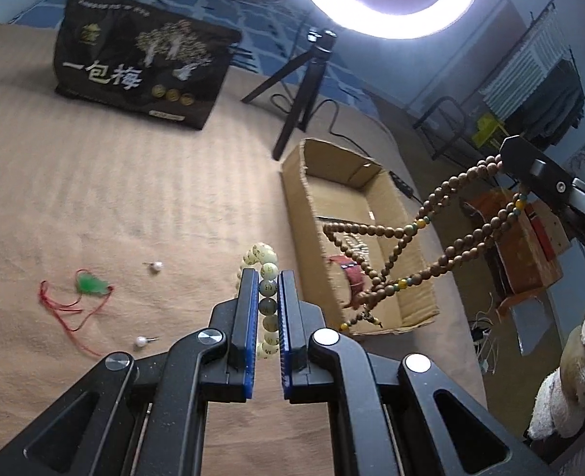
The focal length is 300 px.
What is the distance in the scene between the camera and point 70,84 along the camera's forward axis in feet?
0.881

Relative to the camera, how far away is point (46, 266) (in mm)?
198

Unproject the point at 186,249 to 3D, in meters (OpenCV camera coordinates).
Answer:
(-0.107, 0.013, 0.288)

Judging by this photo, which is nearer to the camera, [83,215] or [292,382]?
[292,382]

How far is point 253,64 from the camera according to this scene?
584 millimetres

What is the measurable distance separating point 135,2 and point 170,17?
0.160 feet

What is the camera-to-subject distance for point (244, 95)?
1.573 ft

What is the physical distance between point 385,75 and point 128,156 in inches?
78.82

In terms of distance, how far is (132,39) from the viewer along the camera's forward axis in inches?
10.11

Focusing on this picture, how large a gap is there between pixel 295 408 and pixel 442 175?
1.875m

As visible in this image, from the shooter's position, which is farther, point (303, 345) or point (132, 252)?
point (132, 252)

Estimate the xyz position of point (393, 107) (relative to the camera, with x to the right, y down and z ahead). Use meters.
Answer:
(0.764, -0.937, 1.964)

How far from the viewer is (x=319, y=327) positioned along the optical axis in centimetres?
9.0

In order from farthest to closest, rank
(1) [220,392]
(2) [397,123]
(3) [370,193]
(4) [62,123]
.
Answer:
(2) [397,123]
(3) [370,193]
(4) [62,123]
(1) [220,392]

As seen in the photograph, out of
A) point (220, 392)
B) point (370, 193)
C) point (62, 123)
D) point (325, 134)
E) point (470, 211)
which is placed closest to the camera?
point (220, 392)

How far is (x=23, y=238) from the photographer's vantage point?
192 mm

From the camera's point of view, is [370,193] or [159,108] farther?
[370,193]

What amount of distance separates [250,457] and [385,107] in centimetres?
212.0

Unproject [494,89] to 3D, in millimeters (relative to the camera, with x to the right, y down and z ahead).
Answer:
(1377, -918, 1463)

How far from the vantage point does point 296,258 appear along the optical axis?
357 millimetres

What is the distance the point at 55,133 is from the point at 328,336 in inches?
14.29

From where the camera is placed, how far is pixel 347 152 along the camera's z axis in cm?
42.5

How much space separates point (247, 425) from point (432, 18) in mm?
522
